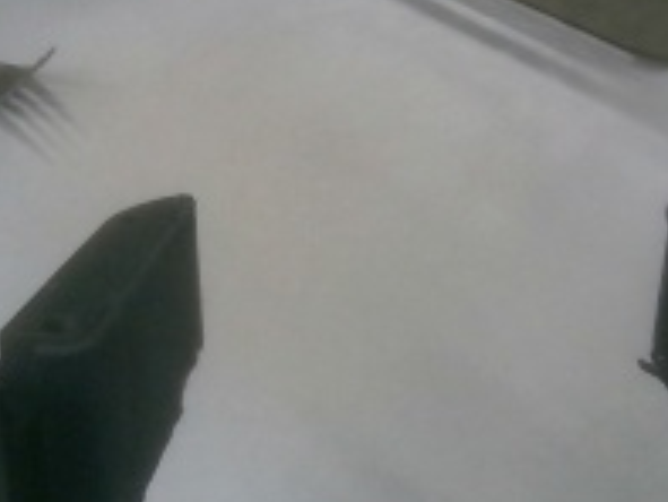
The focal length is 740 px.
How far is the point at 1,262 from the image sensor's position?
0.768 feet

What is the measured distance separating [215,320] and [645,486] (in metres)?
0.118

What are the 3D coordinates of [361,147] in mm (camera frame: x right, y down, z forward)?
(9, -34, 240)

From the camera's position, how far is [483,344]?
0.647ft

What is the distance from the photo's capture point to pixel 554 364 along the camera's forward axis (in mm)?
191

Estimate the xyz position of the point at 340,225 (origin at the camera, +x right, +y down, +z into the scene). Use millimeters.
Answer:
(2, -8, 224)

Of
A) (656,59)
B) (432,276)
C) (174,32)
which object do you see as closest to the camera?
(432,276)

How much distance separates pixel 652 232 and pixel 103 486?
0.590ft

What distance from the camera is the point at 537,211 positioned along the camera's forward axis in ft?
0.713

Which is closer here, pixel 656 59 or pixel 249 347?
pixel 249 347

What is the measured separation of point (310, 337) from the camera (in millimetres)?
205

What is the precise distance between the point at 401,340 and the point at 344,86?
0.330ft

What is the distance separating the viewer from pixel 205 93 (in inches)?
10.41

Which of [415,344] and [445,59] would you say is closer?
[415,344]

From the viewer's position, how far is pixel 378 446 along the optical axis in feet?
0.612

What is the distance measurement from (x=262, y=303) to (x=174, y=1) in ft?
0.496

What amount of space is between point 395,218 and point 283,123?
0.057 m

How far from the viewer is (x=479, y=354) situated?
196mm

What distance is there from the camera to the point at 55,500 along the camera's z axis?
7.2cm

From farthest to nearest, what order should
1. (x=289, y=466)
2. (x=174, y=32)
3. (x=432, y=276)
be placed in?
(x=174, y=32) > (x=432, y=276) > (x=289, y=466)

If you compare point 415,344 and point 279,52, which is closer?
point 415,344

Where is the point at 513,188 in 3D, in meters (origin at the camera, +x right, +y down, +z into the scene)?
(0.055, -0.019, 0.224)

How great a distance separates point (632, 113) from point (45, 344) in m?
0.213
